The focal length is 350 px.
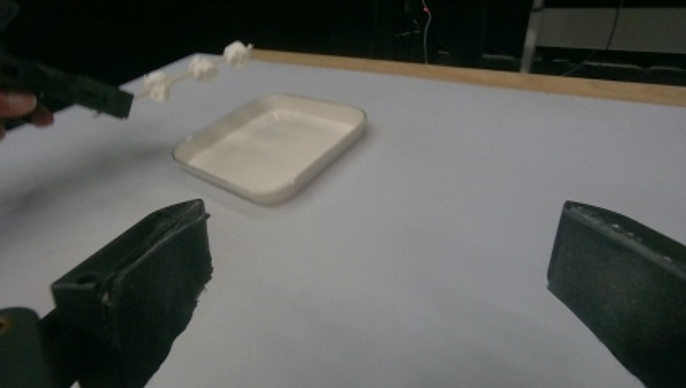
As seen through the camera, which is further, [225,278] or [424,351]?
[225,278]

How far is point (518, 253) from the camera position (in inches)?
8.39

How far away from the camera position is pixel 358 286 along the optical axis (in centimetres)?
21.0

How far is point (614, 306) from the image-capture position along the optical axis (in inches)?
2.87

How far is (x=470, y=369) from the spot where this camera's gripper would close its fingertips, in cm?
10.6

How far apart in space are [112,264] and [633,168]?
32.3cm

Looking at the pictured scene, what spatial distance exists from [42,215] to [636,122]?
1.731 ft

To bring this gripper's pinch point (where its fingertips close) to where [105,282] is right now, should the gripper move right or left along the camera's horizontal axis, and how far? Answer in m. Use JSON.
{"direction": "left", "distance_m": 0.047}

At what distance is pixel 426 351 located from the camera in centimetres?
17.5

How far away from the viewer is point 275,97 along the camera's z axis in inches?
16.10

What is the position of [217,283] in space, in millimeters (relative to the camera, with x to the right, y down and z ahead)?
(-80, 58, 226)

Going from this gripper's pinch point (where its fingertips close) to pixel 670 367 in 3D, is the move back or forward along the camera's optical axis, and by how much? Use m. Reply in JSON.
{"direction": "back", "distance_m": 0.049}

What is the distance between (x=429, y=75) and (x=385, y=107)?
147 millimetres

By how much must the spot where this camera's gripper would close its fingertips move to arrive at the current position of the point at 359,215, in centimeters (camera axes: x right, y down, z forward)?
(0.4, 1.0, 14.6)

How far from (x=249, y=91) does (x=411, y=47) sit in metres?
1.543

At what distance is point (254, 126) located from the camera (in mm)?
391

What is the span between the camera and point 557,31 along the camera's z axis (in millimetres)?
1435

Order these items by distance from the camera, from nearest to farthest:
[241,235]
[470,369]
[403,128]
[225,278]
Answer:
[470,369], [225,278], [241,235], [403,128]

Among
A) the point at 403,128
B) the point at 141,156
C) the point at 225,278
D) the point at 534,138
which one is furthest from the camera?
the point at 141,156

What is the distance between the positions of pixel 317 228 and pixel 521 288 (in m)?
0.134

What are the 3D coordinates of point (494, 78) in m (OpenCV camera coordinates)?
(0.198, -0.151, 0.457)

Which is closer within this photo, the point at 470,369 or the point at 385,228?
the point at 470,369

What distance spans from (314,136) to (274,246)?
0.480 feet

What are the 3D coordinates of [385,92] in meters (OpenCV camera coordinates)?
(0.052, -0.119, 0.417)

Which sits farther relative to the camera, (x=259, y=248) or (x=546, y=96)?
(x=546, y=96)

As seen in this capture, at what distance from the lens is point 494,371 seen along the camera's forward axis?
0.535 ft

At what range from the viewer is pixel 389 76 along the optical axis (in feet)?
1.501
